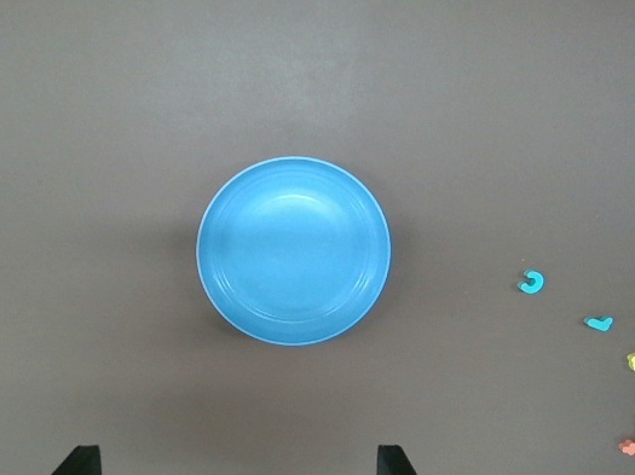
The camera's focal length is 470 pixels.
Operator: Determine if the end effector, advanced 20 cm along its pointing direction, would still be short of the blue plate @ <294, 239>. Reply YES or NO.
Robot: YES
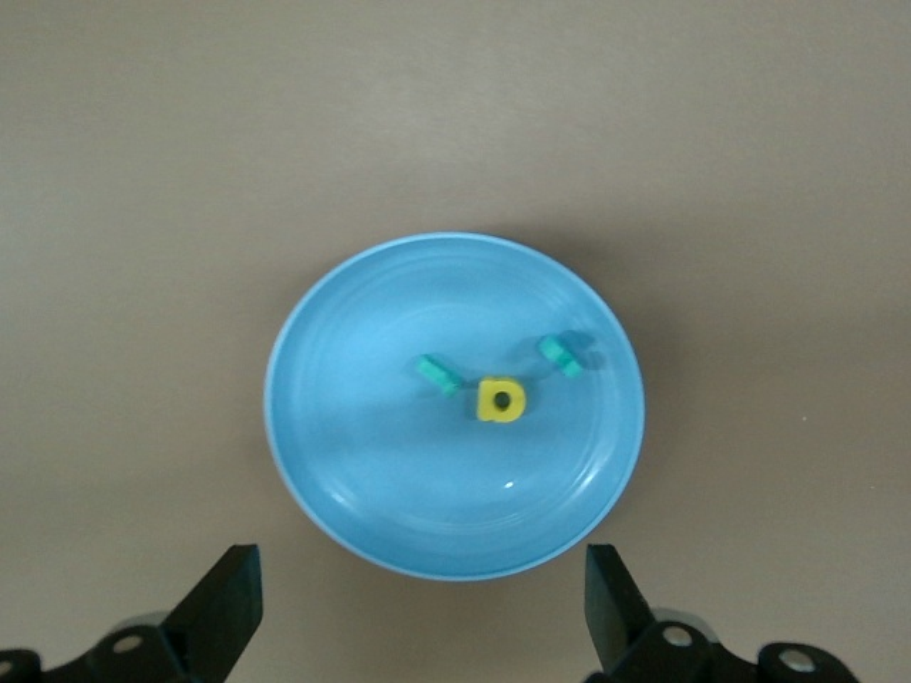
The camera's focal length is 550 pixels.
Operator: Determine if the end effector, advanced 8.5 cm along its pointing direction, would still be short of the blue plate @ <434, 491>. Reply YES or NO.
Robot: YES
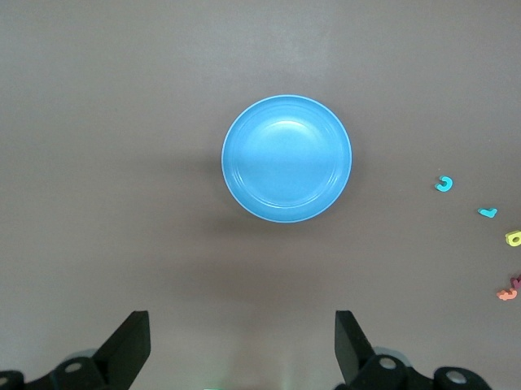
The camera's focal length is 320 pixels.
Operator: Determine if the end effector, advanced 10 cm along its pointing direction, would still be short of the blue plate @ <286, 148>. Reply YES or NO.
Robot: YES
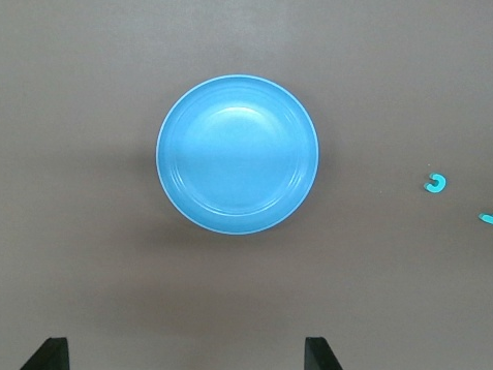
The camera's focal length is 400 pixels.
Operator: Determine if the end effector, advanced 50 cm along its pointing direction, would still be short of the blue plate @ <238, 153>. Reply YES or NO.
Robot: NO
